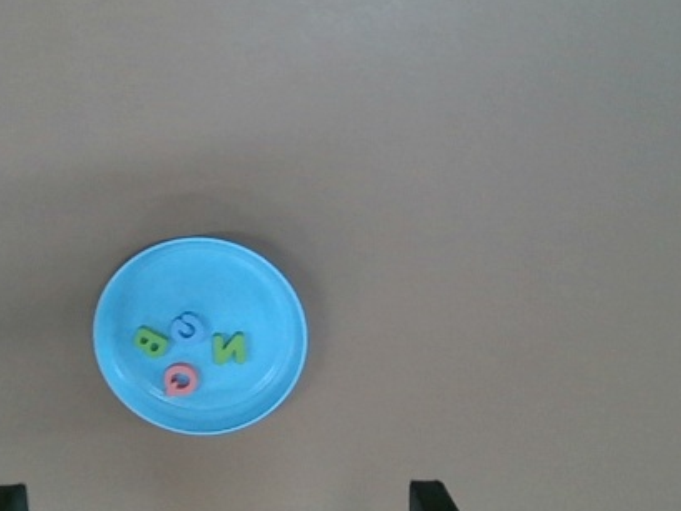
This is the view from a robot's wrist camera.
The span of the blue plate near (200, 323) from edge to edge is 7.8 inches.
The distance between the camera and the blue plate near (200, 323) comes out to 24.1 inches.
